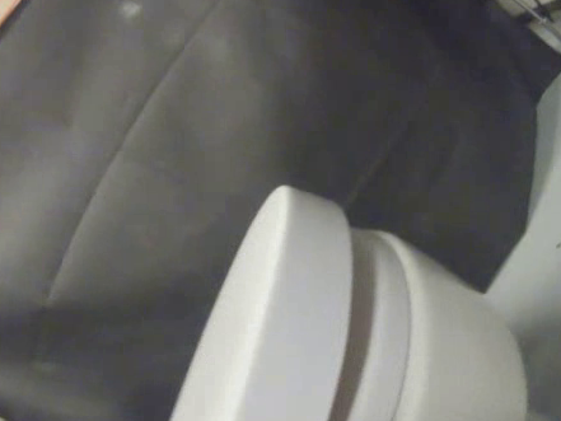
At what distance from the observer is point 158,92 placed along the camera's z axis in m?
0.61

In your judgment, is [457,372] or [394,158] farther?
[394,158]

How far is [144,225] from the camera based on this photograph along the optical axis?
634 mm

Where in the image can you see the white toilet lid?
[261, 355]

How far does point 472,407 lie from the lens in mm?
153

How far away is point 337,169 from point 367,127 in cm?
9.1

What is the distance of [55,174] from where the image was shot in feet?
2.03

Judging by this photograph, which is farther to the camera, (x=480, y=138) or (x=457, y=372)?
(x=480, y=138)

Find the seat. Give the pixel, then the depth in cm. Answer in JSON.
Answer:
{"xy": [369, 355], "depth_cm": 15.4}

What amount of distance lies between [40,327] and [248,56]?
0.63 meters

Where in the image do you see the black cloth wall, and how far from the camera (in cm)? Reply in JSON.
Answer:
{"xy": [185, 139], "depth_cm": 62.1}

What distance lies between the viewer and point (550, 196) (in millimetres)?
677

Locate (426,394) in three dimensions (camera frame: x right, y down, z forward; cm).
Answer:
(6.0, 8.2, 14.5)

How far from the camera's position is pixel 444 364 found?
15.8 centimetres

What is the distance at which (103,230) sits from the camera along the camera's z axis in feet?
2.08

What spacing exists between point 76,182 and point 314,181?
37.5 cm

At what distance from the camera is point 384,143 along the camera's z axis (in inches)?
25.23

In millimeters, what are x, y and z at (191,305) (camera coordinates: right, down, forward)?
(-147, 173, 653)

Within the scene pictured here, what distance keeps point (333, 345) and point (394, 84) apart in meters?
0.59

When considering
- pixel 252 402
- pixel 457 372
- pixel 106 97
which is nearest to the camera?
pixel 252 402

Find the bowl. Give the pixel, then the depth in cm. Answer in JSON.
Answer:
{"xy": [458, 406], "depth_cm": 15.0}
